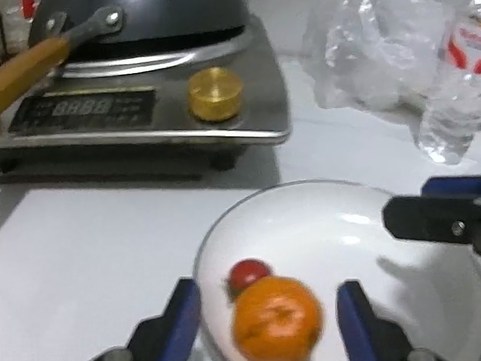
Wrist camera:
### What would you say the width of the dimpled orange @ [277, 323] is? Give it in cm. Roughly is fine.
It measures about 4 centimeters.

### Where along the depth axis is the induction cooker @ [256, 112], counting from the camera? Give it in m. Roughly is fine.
The camera is 0.27 meters from the induction cooker @ [256, 112].

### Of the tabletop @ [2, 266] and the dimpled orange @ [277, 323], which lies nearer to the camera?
It's the dimpled orange.

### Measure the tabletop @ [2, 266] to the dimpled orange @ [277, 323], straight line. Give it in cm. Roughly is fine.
They're about 21 centimeters apart.

